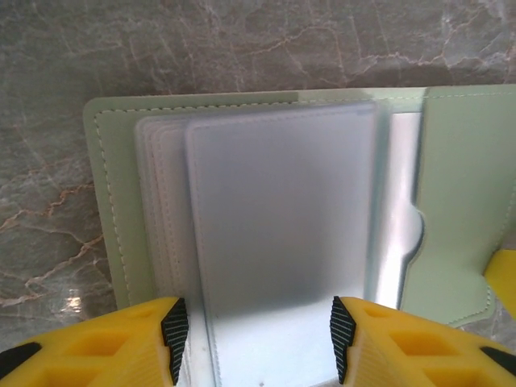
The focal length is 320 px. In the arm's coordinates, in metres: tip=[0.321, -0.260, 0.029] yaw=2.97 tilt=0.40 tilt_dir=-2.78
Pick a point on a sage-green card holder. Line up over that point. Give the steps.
Sage-green card holder: at (463, 197)
Spot straight below the gripper: (249, 296)
Offset right in the picture ~ 0.090 m
Offset up in the picture ~ 0.023 m
Picture right, in the arm's axes = (cos(yaw), sin(yaw)) = (cos(2.97), sin(2.97)) = (-0.985, 0.171)
Picture up, in the arm's axes = (-sin(yaw), cos(yaw)) = (-0.171, -0.985)
Move = offset right * picture right + offset up * picture up = 0.090 * (-0.985, 0.171) + 0.023 * (-0.171, -0.985) = (-0.093, -0.007) m
New position = tip + move = (0.321, -0.260) + (-0.093, -0.007) = (0.228, -0.267) m
Length of the move = sqrt((-0.093)**2 + (-0.007)**2) = 0.093 m
Already lined up (within 0.02 m)? 0.093 >= 0.02, so no
